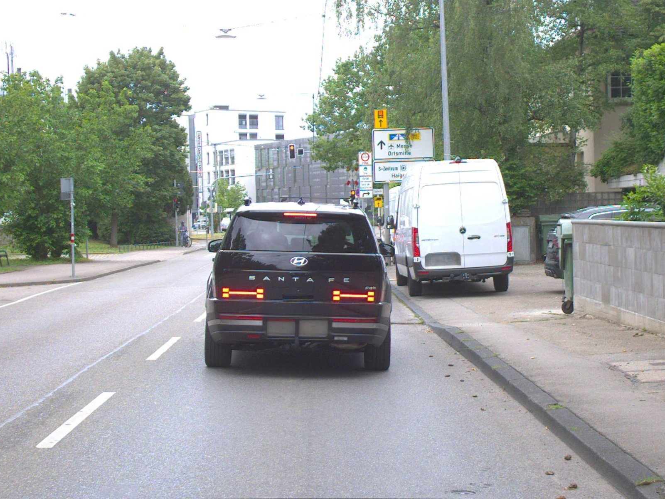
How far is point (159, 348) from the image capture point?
16641 millimetres

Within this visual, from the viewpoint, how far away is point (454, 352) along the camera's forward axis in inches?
674

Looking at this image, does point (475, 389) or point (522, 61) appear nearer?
point (475, 389)

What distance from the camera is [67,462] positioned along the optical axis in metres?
8.91

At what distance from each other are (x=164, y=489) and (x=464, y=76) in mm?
35010

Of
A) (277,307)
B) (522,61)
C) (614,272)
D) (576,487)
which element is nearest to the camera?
(576,487)

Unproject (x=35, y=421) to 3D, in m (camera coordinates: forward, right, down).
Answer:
(10.60, -2.22, 1.28)

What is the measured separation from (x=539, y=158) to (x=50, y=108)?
15.7 m

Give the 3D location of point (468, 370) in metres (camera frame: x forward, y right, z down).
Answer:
(14.82, 1.42, 1.25)

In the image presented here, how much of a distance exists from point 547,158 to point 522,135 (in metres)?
1.19

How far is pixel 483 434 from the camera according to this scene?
10362mm

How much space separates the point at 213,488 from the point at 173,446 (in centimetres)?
151

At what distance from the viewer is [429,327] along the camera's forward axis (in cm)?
2100

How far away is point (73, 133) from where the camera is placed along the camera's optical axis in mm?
54899

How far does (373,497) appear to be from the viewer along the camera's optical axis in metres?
8.02

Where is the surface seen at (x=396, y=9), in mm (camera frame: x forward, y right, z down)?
(45186, 2044, -7560)

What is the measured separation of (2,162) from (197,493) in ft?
124

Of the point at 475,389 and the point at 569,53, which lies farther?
the point at 569,53

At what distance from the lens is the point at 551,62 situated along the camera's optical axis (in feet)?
145

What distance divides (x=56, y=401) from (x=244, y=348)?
238cm

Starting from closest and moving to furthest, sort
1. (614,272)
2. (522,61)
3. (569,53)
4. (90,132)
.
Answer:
(614,272) → (522,61) → (569,53) → (90,132)

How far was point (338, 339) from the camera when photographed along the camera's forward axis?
43.9ft

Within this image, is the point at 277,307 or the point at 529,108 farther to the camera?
the point at 529,108
